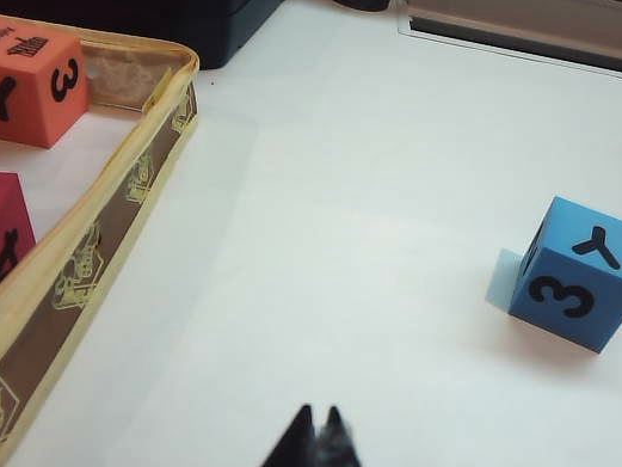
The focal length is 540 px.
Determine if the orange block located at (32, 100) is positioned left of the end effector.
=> yes
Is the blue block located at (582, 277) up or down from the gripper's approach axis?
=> down
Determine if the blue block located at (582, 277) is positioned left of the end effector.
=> no
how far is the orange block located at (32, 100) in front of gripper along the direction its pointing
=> 0.229 metres
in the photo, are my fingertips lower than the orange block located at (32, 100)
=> yes
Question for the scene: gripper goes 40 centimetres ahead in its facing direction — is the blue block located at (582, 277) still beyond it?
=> no
